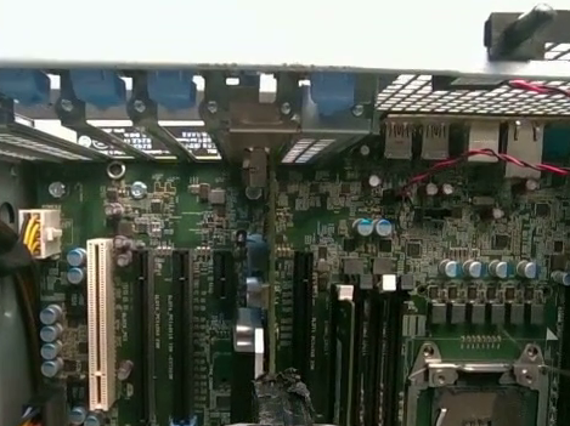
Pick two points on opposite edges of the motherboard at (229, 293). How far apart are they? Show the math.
Actual size ≈ 27.3 cm
Edges: (41, 285), (562, 309)
Size in the image = sqrt((562 - 41)^2 + (309 - 285)^2) = 522 px
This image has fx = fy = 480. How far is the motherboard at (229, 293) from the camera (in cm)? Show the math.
Distance from the camera = focal length * actual size / size in the image = 480 * 27.3 / 522 = 25.1 cm
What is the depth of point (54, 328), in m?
0.241
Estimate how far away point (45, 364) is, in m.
0.241
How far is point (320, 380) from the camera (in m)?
0.250
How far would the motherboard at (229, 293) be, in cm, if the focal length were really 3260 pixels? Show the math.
Distance from the camera = focal length * actual size / size in the image = 3260 * 27.3 / 522 = 170.5 cm
